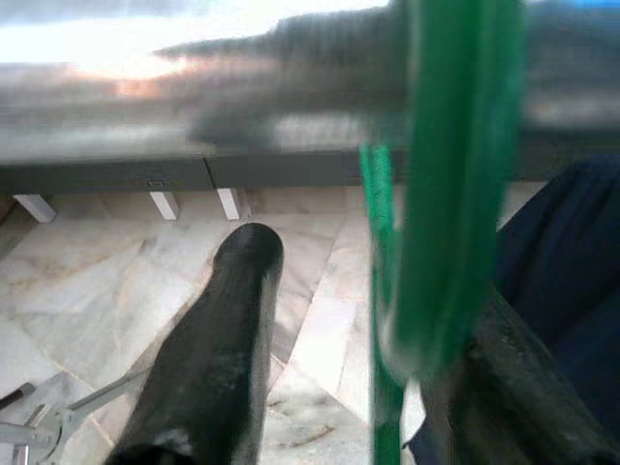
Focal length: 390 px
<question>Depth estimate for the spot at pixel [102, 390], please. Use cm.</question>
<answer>62.4 cm</answer>
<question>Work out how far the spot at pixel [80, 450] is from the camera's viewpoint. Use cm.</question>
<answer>75.4 cm</answer>
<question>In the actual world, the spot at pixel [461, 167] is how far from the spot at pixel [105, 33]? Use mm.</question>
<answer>58 mm</answer>
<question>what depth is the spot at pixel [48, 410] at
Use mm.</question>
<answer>510 mm</answer>
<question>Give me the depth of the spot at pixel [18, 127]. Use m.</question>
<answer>0.065 m</answer>
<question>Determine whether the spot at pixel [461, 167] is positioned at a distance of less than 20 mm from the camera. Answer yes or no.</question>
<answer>no</answer>
